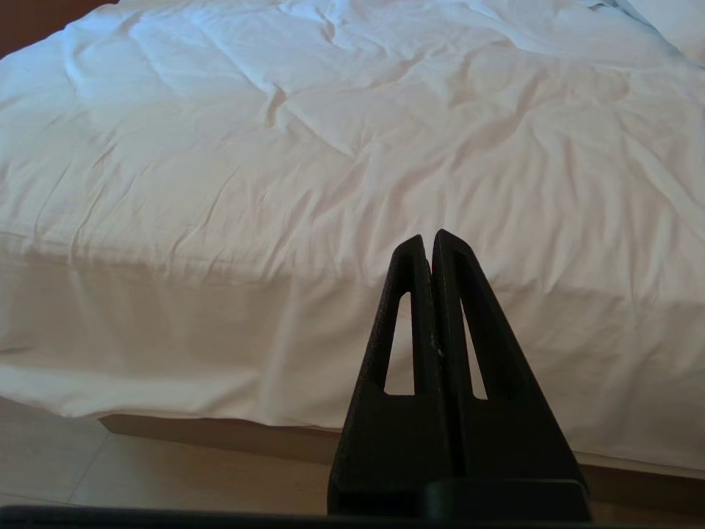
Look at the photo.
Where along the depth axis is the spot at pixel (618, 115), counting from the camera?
I'd estimate 21.1 inches.
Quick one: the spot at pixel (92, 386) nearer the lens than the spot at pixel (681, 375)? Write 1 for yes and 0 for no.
0
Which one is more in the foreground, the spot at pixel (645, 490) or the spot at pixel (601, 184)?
The closer one is the spot at pixel (601, 184).
